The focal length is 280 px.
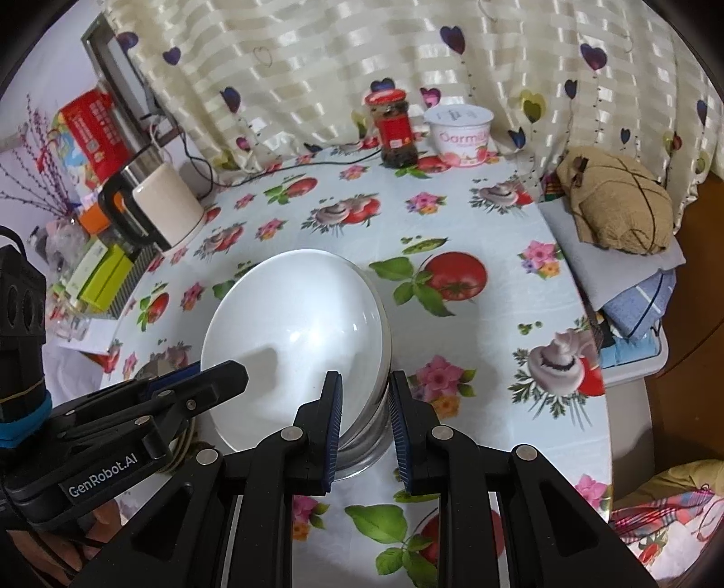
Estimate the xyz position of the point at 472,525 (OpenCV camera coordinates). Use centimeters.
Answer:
(2.4, 4.8, 4.3)

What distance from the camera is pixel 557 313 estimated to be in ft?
0.721

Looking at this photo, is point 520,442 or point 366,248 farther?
point 366,248

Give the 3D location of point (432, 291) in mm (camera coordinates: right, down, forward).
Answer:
(72, -17, 276)

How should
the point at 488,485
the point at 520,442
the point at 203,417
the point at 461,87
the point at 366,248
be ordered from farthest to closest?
the point at 461,87
the point at 366,248
the point at 203,417
the point at 520,442
the point at 488,485

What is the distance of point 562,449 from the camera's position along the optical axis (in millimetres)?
157

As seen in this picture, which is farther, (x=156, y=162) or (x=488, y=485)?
(x=156, y=162)

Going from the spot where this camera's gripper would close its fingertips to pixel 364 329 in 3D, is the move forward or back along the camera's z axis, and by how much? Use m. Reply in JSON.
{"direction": "forward", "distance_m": 0.024}

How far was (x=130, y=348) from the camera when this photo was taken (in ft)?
1.236

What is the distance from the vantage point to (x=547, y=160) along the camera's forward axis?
0.454 metres

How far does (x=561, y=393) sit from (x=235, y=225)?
54.8cm

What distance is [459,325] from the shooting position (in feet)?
0.811

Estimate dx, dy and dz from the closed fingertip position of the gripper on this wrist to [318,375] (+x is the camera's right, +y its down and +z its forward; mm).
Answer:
(-28, 6, 42)

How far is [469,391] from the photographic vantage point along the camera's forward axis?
0.212 metres

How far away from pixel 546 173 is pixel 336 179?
48.9 cm

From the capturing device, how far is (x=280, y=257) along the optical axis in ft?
0.509

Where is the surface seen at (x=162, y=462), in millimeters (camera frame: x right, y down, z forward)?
(-72, 56, 70)

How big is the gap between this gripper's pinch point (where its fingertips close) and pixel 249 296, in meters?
0.089

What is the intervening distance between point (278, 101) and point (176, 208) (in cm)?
29.8

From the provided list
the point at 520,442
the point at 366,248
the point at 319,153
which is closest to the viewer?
the point at 520,442

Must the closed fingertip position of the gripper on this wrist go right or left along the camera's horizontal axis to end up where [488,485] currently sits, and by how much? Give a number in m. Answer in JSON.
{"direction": "right", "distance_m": 0.037}

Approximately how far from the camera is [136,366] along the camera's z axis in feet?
1.133

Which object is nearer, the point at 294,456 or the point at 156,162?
the point at 294,456

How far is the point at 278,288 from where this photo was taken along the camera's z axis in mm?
166

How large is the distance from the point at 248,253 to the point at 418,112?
418mm

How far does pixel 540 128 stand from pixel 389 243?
0.453 meters

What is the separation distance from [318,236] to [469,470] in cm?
35.6
